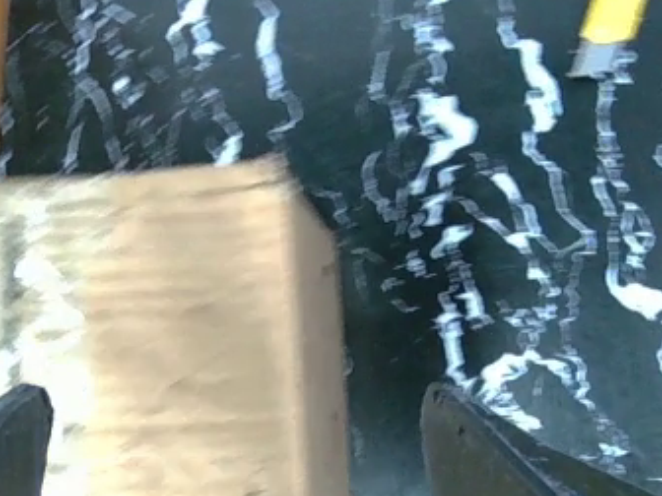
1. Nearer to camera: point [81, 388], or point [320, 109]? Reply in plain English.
Depth-wise, of point [81, 388] and point [320, 109], the nearer is point [81, 388].
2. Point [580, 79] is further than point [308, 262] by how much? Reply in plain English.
Depth-wise, point [580, 79] exceeds point [308, 262] by 13.9 cm.
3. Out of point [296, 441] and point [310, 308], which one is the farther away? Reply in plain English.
For point [296, 441] versus point [310, 308], the deeper object is point [310, 308].
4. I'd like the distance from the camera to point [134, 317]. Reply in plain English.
From the lens, point [134, 317] is about 25.4 cm away.
